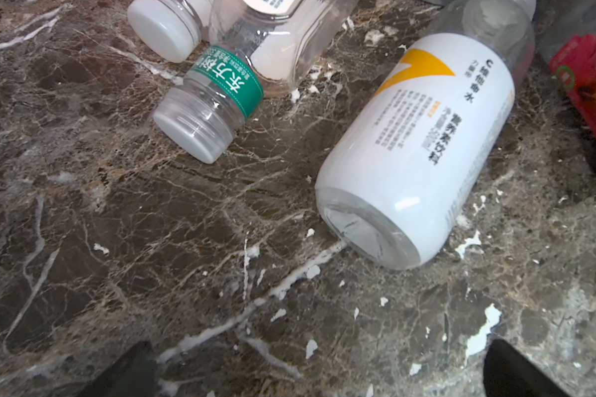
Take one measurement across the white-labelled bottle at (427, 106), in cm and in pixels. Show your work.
Actual size ~ 6.0 cm
Endpoints: (385, 80), (491, 147)
Size in pixels = sqrt((491 - 385)**2 + (147 - 80)**2) = 125 px
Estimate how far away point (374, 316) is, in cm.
18.3
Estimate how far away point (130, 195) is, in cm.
20.0
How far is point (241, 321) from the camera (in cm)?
17.8
